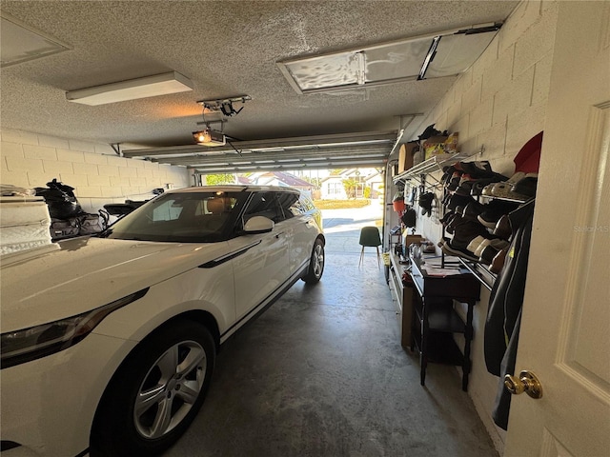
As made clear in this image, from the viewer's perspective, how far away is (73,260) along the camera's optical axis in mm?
1463

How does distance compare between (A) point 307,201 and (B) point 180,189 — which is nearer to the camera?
(B) point 180,189

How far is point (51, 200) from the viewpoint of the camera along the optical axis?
390 centimetres

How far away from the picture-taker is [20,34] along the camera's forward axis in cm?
155

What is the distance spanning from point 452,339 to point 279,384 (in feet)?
5.15

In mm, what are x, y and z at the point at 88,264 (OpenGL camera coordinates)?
(-1247, -206, -1401)

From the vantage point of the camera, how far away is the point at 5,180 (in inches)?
152

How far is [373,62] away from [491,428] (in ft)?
8.80

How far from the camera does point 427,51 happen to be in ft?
5.94

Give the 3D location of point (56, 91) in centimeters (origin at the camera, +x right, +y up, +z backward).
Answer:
(-253, 140, -249)

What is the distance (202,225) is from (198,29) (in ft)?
4.58

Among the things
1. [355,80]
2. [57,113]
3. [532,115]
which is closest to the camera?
[532,115]

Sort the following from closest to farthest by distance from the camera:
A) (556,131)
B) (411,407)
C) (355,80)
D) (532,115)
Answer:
1. (556,131)
2. (532,115)
3. (411,407)
4. (355,80)

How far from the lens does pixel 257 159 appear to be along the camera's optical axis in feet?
18.2

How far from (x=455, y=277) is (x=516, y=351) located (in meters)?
0.93

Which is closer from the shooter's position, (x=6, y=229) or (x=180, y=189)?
(x=6, y=229)

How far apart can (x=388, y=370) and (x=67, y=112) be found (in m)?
4.78

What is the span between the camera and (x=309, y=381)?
6.46 feet

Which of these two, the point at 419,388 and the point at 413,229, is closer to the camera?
the point at 419,388

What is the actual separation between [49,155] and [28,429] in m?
5.31

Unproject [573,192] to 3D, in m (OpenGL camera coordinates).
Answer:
(0.66, 0.09, -0.60)

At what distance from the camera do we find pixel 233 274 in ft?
6.26

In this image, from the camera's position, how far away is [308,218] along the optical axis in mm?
3709
